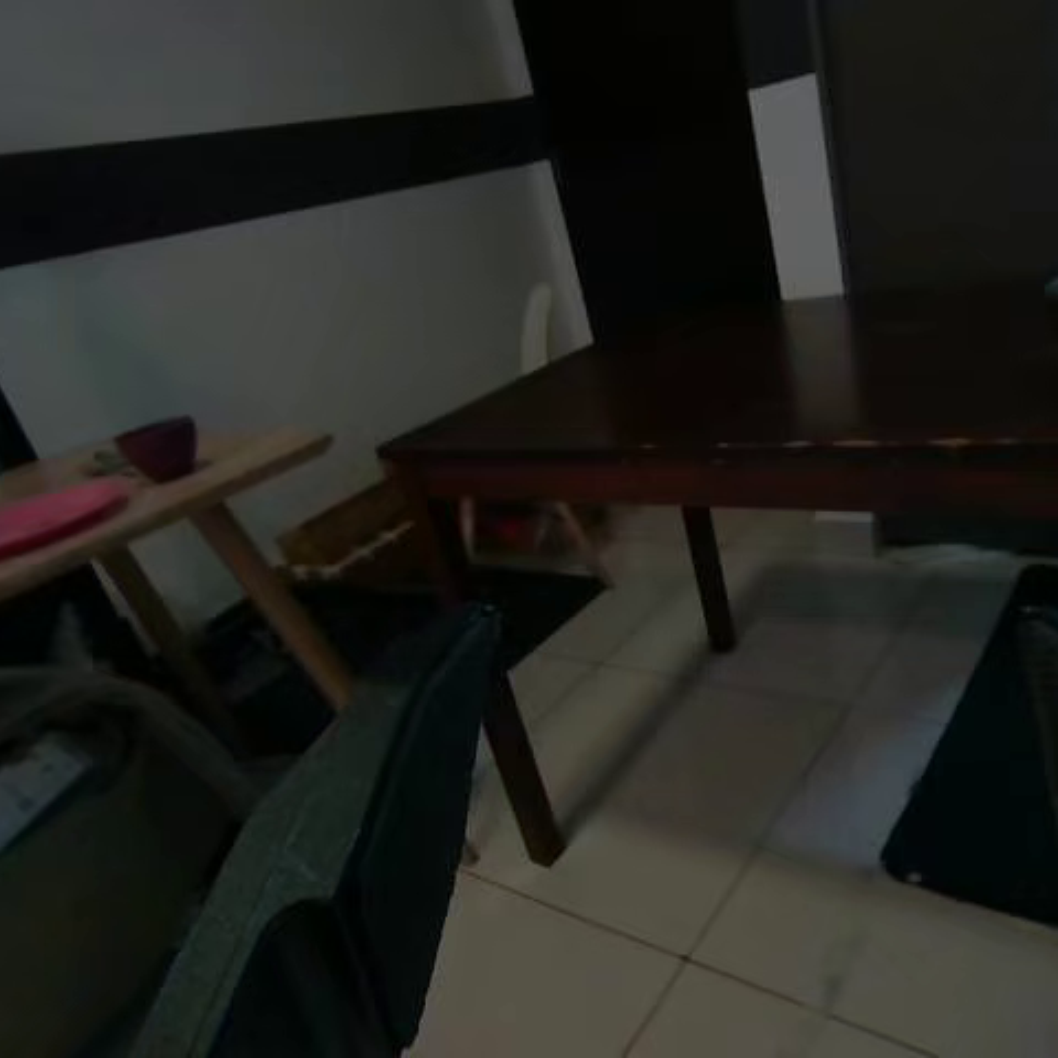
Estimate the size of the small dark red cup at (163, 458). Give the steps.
Actual size ≈ 7.1 cm
Endpoints: (151, 423), (170, 479)
Apparent size = √((170 - 151)² + (479 - 423)²) = 59 px
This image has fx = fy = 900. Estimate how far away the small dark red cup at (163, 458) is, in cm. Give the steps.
Depth = focal length · actual size / apparent size = 900 · 7.1 / 59 = 108.3 cm
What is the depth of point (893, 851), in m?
1.111
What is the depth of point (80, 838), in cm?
97.6
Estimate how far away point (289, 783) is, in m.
0.078
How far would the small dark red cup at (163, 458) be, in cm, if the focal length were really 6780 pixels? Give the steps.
Depth = focal length · actual size / apparent size = 6780 · 7.1 / 59 = 815.9 cm
